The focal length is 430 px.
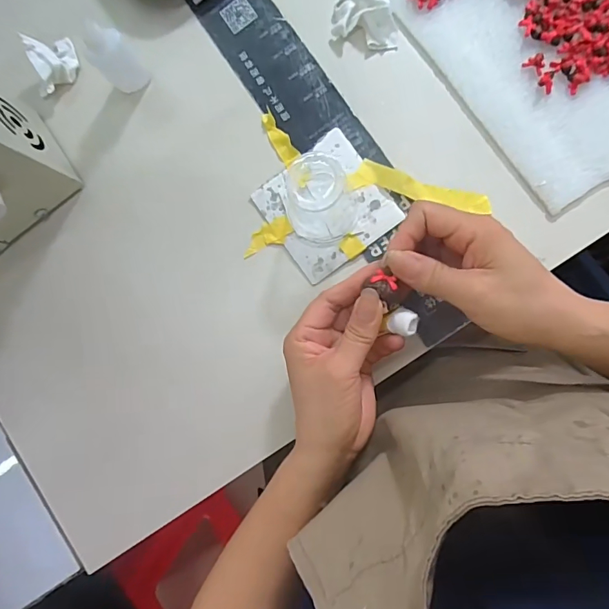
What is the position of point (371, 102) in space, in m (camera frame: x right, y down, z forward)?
(0.054, -0.162, 0.348)

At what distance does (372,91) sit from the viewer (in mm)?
348

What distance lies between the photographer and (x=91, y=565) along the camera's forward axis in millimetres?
368

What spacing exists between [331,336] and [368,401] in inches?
2.09

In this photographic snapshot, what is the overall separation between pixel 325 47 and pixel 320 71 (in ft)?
0.069

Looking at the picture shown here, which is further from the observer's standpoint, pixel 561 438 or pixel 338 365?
pixel 338 365

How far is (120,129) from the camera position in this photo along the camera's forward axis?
388 mm

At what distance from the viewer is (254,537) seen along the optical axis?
1.007 ft

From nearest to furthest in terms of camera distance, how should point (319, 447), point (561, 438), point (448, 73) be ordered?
1. point (561, 438)
2. point (319, 447)
3. point (448, 73)

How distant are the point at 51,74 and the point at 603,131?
0.444m

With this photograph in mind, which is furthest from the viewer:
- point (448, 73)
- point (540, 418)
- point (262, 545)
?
point (448, 73)

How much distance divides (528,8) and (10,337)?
0.503 metres

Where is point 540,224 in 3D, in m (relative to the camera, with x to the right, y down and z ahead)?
(0.178, -0.061, 0.326)

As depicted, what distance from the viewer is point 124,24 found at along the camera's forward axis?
1.254 feet

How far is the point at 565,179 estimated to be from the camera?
0.320 m

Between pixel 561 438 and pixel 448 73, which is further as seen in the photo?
pixel 448 73

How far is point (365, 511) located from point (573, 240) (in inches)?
9.66

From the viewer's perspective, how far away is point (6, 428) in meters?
0.381

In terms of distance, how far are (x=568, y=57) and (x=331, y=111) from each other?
17.7 centimetres

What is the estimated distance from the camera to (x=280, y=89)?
0.358 meters

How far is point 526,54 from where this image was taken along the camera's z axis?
32.5cm

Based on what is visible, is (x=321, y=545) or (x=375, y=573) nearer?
(x=375, y=573)

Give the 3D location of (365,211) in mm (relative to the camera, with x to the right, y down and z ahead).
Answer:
(48, -73, 340)
